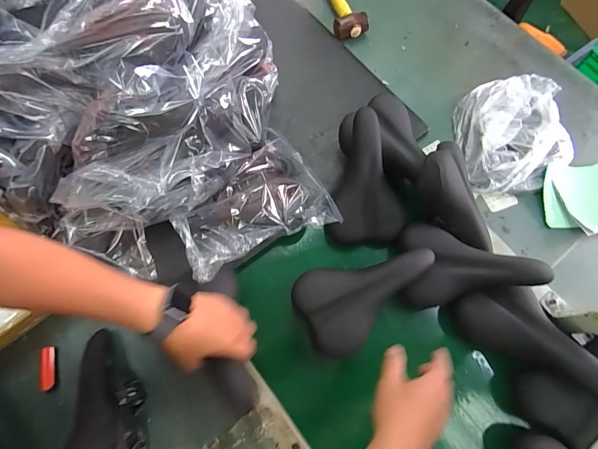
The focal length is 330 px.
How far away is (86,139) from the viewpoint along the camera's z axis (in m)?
0.49

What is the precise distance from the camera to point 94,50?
486 millimetres

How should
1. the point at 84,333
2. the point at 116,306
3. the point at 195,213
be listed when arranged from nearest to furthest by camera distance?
the point at 116,306 < the point at 195,213 < the point at 84,333

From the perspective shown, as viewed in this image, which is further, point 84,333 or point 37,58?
point 84,333

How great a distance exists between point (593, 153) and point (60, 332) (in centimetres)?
118.8

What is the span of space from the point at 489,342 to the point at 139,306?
0.61 meters

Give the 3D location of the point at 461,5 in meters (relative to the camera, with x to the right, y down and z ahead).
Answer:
(0.441, -0.594, 0.904)

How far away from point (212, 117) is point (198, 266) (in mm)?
256

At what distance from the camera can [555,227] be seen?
70.7 cm

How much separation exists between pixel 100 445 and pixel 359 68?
880mm

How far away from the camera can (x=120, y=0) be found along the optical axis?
0.49m

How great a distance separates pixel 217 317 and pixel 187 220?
0.18m

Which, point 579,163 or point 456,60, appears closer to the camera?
point 579,163

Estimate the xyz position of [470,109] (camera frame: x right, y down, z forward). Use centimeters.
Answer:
(39.4, -26.3, 76.4)

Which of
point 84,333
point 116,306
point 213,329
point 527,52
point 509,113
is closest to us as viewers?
point 116,306

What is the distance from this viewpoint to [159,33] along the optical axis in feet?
1.61

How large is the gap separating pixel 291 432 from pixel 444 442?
296 millimetres

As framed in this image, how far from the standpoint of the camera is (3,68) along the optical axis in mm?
466

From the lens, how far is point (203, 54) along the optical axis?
628 millimetres

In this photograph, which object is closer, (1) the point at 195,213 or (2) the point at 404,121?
(1) the point at 195,213

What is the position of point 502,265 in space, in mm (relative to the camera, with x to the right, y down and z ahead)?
(360, 73, 588)

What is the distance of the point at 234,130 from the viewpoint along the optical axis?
0.62 meters

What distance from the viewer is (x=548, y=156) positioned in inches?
28.98
